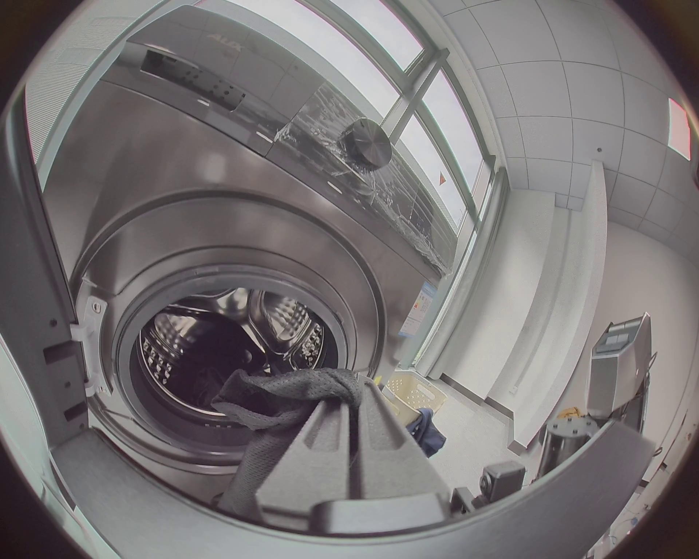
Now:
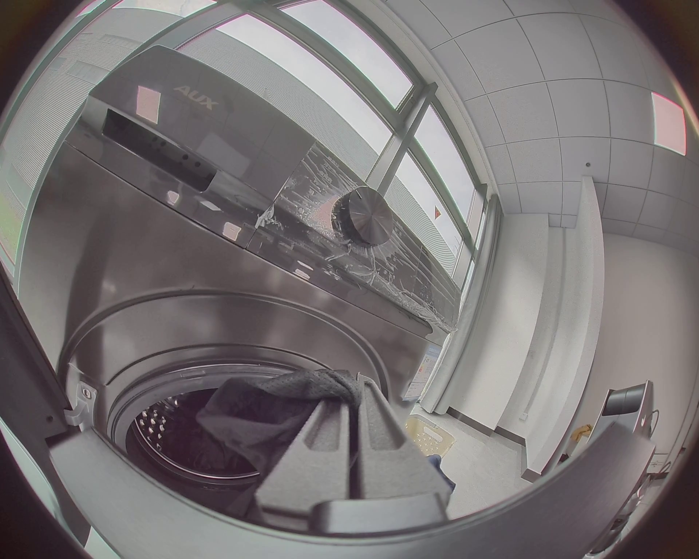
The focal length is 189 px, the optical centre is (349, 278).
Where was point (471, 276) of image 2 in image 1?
[473, 246]
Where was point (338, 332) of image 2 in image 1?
[340, 247]
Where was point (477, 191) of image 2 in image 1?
[484, 162]
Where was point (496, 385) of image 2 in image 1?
[489, 356]
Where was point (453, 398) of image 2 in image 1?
[447, 365]
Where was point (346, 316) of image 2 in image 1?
[348, 231]
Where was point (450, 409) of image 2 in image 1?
[443, 376]
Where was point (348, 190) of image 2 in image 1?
[353, 120]
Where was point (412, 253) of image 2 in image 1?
[411, 187]
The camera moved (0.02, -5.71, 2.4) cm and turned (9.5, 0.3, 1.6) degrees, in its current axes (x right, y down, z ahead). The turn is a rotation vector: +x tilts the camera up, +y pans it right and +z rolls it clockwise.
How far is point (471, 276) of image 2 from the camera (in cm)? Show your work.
Same point in image 1: (473, 246)
Lens distortion: too large to triangulate
Depth by eye ≈ 198.4 cm
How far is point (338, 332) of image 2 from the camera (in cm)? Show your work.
Same point in image 1: (340, 247)
Lens distortion: small
With the camera's turn undone = (340, 247) rotated by (-9.5, -0.3, -1.6) degrees = (339, 279)
Shift in y = 279 - 332 = -53 px
Pixels from centre = 279 - 278 = 1 px
Depth = (focal length * move down - pixels from centre * move ahead) / shift = (189 * (-5.71) - 1 * 2.4) / (-53) = (-1079.19 - 2.4) / (-53) = -1081.59 / (-53) = 20.4 cm
